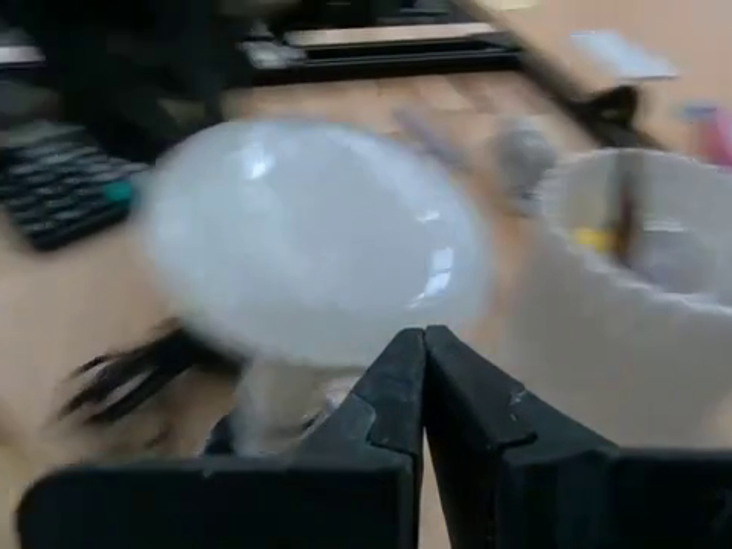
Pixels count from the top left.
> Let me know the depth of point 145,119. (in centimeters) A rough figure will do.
Approximately 18 cm.
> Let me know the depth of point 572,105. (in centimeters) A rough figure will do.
Approximately 53 cm.
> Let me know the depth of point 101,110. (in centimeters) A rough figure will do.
Approximately 18 cm.
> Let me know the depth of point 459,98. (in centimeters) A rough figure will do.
Approximately 57 cm.
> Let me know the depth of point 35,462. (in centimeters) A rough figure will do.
Approximately 25 cm.
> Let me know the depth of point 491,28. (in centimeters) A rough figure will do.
Approximately 74 cm.
